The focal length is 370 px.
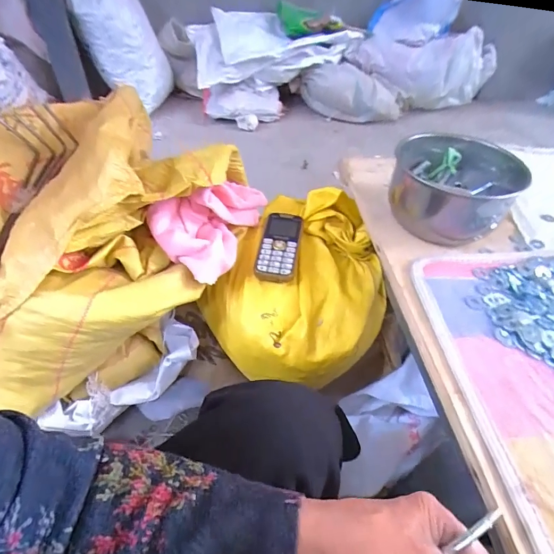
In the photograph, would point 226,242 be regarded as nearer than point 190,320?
Yes

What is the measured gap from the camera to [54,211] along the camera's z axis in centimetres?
40.7

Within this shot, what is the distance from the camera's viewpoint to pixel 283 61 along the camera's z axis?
206.0cm

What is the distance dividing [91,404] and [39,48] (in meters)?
1.559

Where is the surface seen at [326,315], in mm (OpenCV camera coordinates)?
(69, 54, 510)

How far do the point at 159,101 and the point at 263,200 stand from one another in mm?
1443

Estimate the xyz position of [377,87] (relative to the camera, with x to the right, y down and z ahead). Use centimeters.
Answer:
(66.8, -125.6, 243.1)

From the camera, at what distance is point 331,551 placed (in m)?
0.232

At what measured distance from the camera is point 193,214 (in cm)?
53.1

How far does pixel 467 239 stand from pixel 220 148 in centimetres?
35.7

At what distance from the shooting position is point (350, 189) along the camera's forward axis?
617 millimetres

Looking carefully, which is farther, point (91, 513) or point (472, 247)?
point (472, 247)

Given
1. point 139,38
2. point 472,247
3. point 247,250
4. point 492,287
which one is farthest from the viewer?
point 139,38

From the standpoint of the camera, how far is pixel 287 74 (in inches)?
85.80

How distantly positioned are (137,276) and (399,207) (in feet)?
1.235

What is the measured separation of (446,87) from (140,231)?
98.58 inches

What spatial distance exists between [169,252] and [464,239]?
0.394m

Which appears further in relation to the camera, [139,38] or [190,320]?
[139,38]

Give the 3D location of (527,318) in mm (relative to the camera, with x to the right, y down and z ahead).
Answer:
(271, 45, 396)

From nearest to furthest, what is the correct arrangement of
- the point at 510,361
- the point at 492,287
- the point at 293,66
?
the point at 510,361 < the point at 492,287 < the point at 293,66

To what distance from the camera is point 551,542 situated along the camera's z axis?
26.5cm

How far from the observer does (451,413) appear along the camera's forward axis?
0.341m

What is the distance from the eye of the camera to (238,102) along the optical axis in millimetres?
1807
